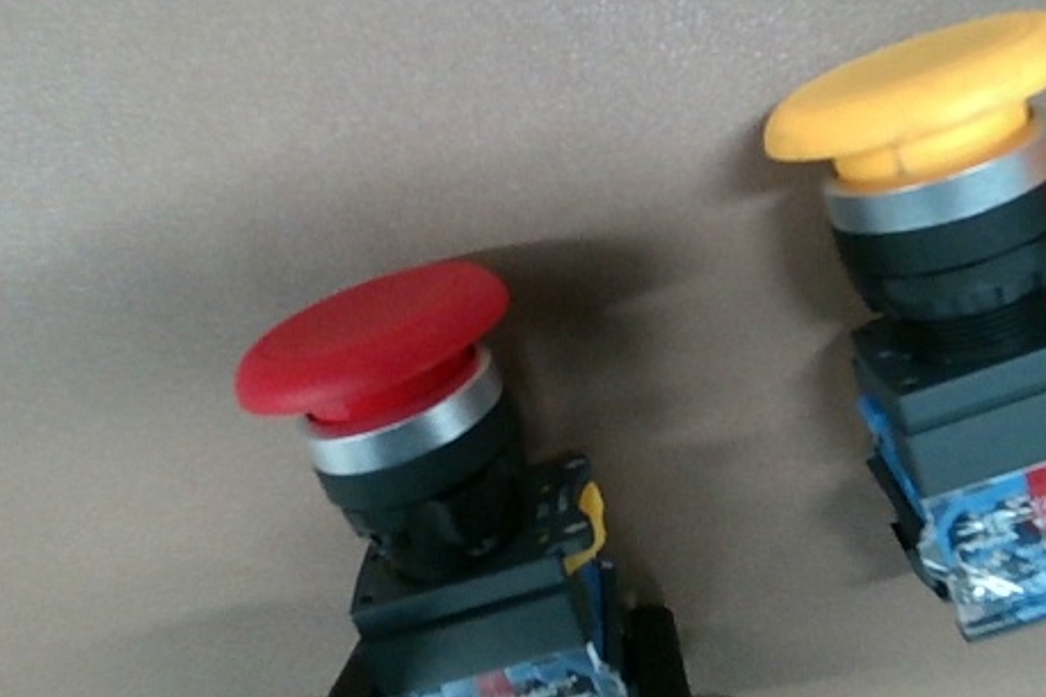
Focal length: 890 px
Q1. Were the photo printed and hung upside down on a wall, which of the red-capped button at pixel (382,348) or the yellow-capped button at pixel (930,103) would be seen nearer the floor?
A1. the yellow-capped button

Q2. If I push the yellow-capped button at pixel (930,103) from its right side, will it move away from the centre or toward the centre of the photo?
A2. toward the centre

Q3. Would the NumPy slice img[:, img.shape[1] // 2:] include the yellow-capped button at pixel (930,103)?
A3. yes

